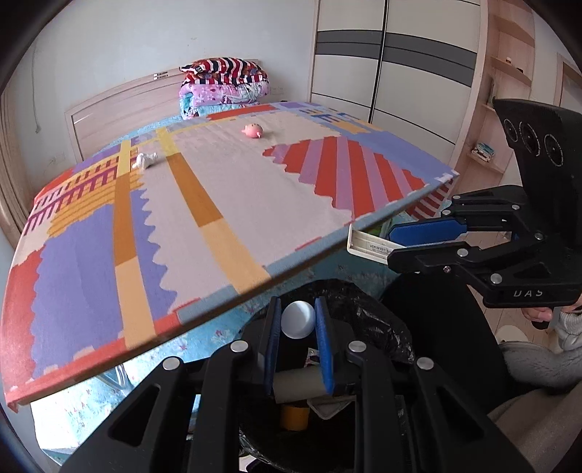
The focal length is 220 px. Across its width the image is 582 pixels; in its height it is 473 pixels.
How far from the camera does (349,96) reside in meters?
1.740

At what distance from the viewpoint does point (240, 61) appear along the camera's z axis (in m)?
1.217

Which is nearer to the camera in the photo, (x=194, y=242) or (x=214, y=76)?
(x=194, y=242)

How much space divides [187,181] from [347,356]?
254 millimetres

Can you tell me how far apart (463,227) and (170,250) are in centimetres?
23.1

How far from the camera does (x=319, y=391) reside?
1.020ft

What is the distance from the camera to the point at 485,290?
81mm

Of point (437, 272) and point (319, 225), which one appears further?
point (319, 225)

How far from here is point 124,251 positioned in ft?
0.524

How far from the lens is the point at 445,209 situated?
0.143m

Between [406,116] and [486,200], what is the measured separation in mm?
1821

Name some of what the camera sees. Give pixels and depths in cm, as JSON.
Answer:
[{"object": "tape roll", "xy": [294, 417], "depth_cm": 26.8}, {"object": "wardrobe", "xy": [393, 73], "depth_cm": 128.3}, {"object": "small pale ball", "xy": [298, 320], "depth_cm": 11.8}, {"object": "crumpled white tissue", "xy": [144, 160], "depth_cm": 24.7}, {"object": "black-bagged trash bin", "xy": [378, 320], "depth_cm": 25.3}, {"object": "cover", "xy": [367, 244], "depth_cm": 15.0}]

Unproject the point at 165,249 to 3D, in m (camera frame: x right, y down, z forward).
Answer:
(-0.112, 0.000, 0.167)

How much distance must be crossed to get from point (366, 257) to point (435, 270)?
48 mm

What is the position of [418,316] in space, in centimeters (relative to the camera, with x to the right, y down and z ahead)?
(22.2, 12.3, 35.2)

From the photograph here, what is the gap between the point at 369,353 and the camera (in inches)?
2.89

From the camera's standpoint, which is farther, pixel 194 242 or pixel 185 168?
pixel 185 168

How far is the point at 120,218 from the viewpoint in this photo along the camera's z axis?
0.188m
